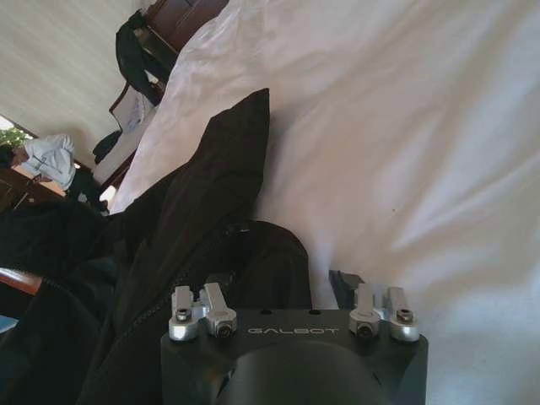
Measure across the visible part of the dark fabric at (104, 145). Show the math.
Physical size ≈ 44.3 cm
Edges: (94, 157), (119, 130)
Apparent size = √((119 − 94)² + (157 − 130)²) = 37 px
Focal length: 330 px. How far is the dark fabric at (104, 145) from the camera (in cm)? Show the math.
Depth = focal length × physical size ÷ apparent size = 330 × 44.3 ÷ 37 = 395.1 cm
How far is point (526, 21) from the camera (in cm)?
20.6
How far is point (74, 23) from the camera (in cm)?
311.8
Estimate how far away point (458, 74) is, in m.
0.225
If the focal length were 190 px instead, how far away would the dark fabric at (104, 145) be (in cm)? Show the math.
Depth = focal length × physical size ÷ apparent size = 190 × 44.3 ÷ 37 = 227.5 cm
